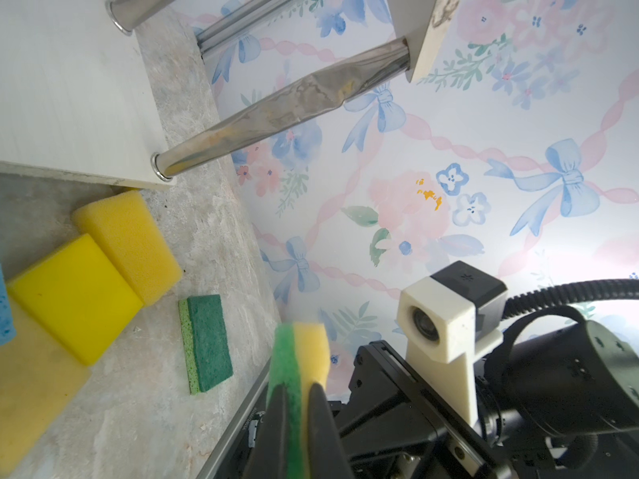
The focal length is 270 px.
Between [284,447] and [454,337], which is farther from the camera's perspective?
[454,337]

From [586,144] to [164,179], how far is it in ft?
2.446

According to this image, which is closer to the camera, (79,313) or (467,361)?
(467,361)

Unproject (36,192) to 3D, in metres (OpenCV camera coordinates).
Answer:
(-0.253, -0.039, 0.218)

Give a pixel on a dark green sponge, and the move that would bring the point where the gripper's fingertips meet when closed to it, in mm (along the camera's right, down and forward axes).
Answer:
(209, 344), offset (-143, 83, 263)

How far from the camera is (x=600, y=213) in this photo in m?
0.574

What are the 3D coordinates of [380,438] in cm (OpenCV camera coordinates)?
(3.3, 10.4, 15.0)

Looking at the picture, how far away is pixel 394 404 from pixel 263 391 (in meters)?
0.381

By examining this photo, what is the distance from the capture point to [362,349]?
206 millimetres

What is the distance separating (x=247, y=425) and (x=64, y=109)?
0.435 meters

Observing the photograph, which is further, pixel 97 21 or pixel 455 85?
pixel 455 85

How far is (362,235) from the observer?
66.6cm

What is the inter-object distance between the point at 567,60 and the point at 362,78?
0.566m

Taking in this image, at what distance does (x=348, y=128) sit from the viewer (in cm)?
65.1

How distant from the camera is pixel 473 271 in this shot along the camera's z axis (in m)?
0.152

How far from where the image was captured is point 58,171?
0.184 metres

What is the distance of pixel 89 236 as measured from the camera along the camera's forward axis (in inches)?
9.05

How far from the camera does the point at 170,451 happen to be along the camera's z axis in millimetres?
278
